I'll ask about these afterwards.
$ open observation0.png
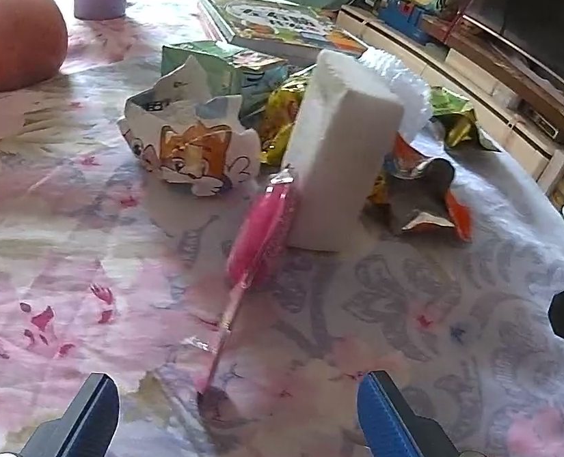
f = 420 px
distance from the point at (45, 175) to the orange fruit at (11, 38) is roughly 153mm
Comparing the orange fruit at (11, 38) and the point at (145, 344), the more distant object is the orange fruit at (11, 38).
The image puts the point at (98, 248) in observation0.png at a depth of 195mm.
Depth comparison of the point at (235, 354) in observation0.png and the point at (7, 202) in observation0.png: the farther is the point at (7, 202) in observation0.png.
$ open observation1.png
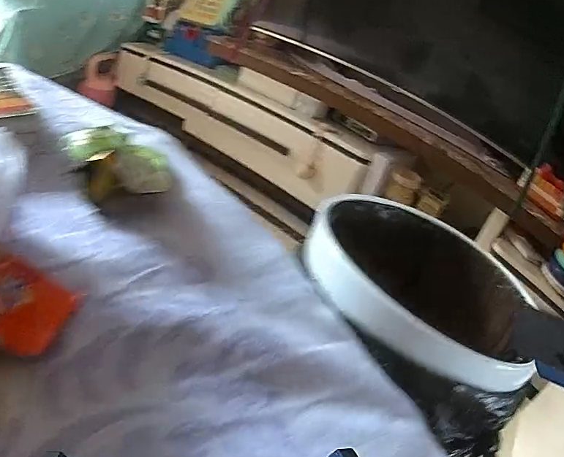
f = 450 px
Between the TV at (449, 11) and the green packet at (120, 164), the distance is 1278mm.
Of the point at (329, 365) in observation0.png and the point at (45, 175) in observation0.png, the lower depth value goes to the point at (329, 365) in observation0.png.
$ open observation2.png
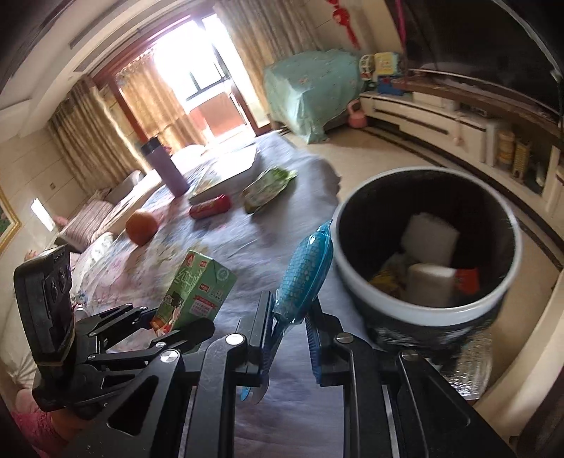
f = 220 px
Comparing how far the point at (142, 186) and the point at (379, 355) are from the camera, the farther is the point at (142, 186).
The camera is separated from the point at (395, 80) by 970mm.
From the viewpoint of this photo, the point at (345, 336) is 78mm away.
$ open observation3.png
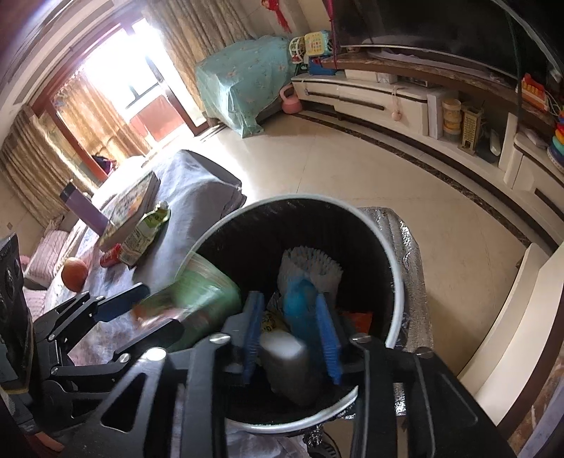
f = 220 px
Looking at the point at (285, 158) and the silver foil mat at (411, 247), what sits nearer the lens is the silver foil mat at (411, 247).
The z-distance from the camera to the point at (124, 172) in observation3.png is 1496mm.
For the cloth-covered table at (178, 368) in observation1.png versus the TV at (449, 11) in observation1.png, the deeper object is the TV.
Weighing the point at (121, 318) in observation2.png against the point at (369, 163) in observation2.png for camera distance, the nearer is the point at (121, 318) in observation2.png.
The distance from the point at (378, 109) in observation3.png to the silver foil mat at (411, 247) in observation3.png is 843mm.
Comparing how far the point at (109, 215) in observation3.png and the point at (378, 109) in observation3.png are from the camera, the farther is the point at (378, 109) in observation3.png.
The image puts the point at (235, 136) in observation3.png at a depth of 1730mm.
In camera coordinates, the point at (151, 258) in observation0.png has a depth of 195mm.
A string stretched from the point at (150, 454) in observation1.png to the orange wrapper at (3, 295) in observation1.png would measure 110mm.
